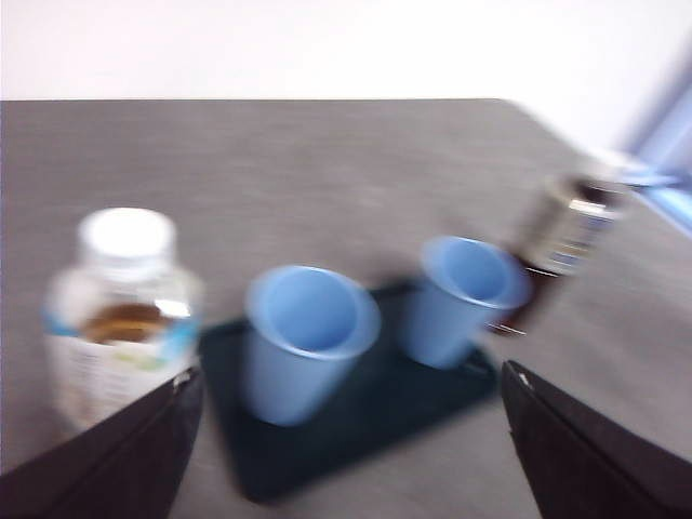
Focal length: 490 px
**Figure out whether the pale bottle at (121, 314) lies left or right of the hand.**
left

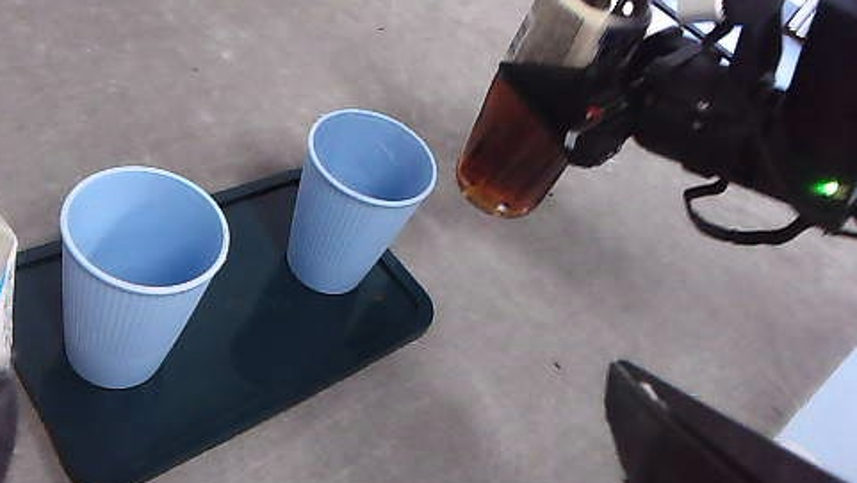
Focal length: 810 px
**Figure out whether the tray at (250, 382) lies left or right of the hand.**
left

